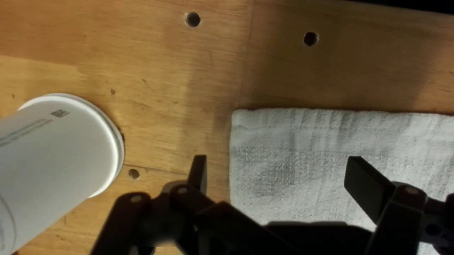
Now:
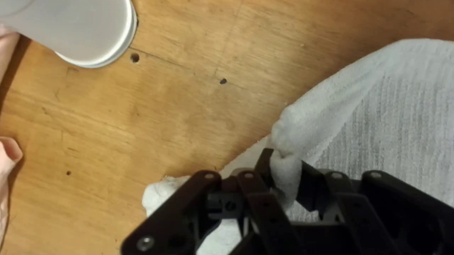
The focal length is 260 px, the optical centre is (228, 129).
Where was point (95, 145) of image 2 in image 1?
out of view
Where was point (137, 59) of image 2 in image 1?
[137, 175]
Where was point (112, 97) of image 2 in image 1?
hidden
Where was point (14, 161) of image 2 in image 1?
out of view
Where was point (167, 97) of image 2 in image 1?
hidden
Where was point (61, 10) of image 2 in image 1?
[46, 218]
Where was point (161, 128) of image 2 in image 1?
hidden
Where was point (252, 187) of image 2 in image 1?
on the gripper
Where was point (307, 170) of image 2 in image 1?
on the gripper
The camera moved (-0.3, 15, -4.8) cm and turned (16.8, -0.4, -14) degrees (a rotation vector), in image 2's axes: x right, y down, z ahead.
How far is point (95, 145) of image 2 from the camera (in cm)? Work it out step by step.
Match in image 1: out of view, so can't triangulate
Depth ≈ 25.7 cm
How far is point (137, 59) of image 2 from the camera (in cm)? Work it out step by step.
Match in image 1: (137, 175)
Lens distortion: small
Without the rotation = (137, 175) rotated by (-16.8, 0.4, 14) degrees = (112, 233)
Shift in y = 233 - 59 = 174 px
Pixels from centre = 233 - 129 = 104 px
Depth = (focal length · move down - pixels from centre · move ahead) / shift = (260 · 15 - 104 · (-4.8)) / 174 = (3900 - (-499.2)) / 174 = 4399.2 / 174 = 25.3 cm
